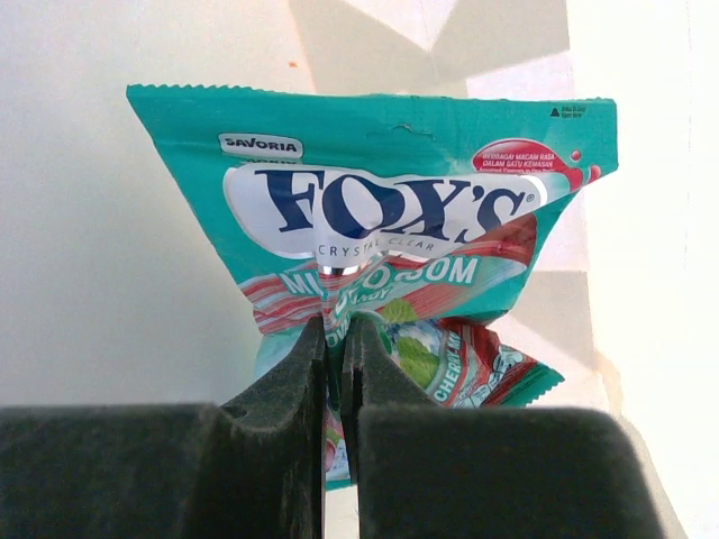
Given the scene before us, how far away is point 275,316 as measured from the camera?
5.85 inches

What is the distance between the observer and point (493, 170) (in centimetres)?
12.6

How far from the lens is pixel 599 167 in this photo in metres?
0.13

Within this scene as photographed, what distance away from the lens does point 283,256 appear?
0.13 m

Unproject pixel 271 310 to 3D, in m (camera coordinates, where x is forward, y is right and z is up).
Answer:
(0.147, -0.030, -0.013)

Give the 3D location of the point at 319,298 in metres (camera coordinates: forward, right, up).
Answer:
(0.140, -0.013, -0.008)

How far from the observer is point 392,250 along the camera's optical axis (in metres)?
0.13

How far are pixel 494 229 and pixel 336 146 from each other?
0.185 ft

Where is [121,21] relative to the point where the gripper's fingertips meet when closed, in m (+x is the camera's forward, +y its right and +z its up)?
(0.003, -0.077, 0.106)

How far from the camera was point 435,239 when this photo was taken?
0.13m

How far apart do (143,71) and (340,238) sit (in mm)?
104

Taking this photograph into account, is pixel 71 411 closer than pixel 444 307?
Yes

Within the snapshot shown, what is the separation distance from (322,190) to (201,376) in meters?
0.09

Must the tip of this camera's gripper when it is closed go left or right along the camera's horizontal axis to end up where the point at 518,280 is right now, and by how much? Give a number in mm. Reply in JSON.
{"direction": "right", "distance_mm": 63}

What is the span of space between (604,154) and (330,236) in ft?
0.27

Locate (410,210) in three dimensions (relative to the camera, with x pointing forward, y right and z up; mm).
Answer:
(121, 13, 17)

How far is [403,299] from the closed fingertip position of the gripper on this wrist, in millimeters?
23

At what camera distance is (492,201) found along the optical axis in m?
0.13

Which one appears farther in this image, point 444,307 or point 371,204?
point 444,307

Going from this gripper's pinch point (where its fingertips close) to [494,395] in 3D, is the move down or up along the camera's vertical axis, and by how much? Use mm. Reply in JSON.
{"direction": "down", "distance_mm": 31}

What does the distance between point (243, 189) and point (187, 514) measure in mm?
100

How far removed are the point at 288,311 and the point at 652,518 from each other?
125mm

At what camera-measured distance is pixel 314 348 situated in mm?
112

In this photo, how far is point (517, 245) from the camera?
0.15 metres

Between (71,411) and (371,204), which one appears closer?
(71,411)

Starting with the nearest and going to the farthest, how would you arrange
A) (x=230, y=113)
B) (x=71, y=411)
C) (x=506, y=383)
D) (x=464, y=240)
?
(x=71, y=411) < (x=230, y=113) < (x=464, y=240) < (x=506, y=383)

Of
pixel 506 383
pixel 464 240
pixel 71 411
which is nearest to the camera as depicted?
pixel 71 411
